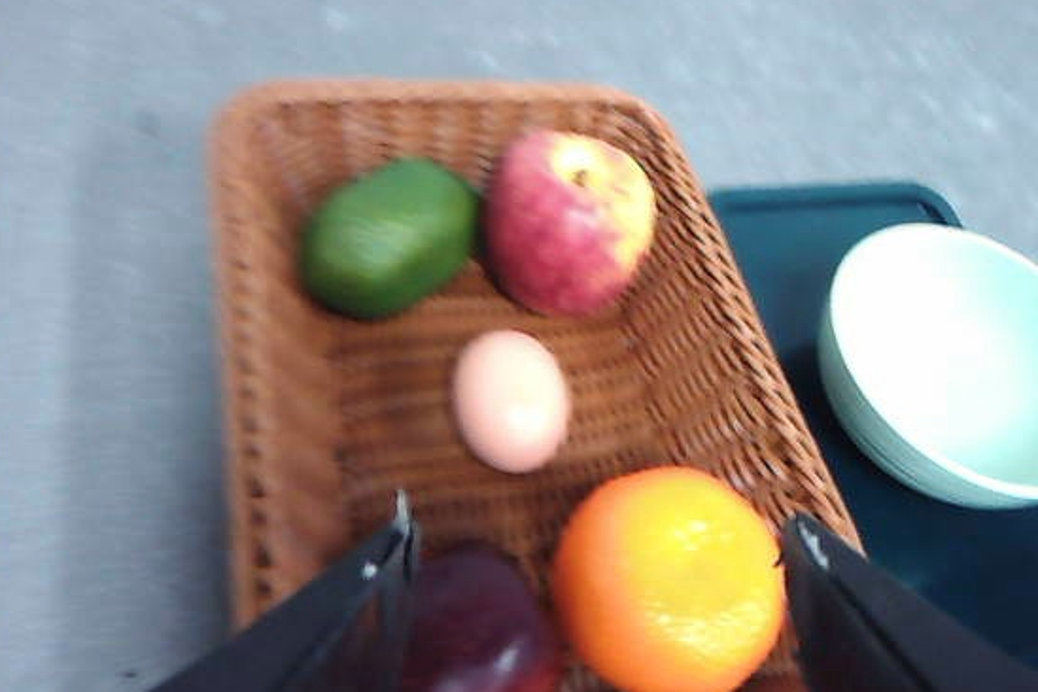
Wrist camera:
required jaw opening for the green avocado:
5.2 centimetres
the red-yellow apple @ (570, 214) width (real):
6.9 centimetres
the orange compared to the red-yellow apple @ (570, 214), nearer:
the orange
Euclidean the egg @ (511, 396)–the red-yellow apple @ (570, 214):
7.5 centimetres
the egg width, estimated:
4.5 centimetres
